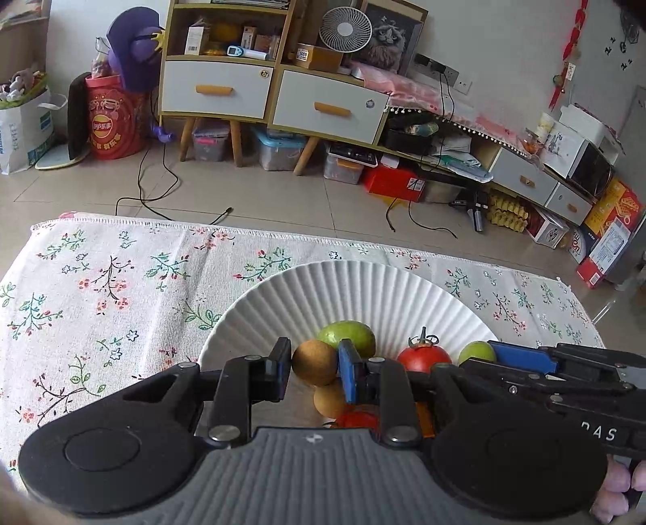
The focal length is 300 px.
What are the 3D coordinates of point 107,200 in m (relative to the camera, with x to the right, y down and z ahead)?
(-0.643, -0.237, 0.753)

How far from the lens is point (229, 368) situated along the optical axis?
94 millimetres

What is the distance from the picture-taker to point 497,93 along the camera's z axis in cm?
104.3

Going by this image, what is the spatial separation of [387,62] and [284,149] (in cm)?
57.5

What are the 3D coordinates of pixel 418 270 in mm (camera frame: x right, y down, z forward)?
(105, -6, 292)

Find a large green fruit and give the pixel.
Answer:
(347, 335)

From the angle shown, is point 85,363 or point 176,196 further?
point 176,196

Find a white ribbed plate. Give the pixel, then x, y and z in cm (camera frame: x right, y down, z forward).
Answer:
[343,291], at (2.0, 1.0, 20.6)

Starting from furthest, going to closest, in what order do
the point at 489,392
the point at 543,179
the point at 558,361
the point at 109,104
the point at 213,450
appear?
the point at 543,179, the point at 109,104, the point at 558,361, the point at 489,392, the point at 213,450

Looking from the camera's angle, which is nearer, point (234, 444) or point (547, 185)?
point (234, 444)

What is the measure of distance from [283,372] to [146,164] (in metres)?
1.102

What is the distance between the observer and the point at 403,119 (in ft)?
2.988

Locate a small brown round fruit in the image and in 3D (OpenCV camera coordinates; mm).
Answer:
[315,362], at (1, 41, 142)

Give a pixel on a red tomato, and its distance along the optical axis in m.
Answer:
[424, 358], 0.165 m

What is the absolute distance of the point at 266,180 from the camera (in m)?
1.015

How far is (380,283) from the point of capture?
21.5cm

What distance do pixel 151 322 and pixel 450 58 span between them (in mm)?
1426

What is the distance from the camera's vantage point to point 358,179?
1.150m

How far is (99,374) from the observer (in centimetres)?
14.9

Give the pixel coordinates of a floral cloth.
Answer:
(101, 291)

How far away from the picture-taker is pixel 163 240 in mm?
240

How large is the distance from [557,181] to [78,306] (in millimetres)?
1748
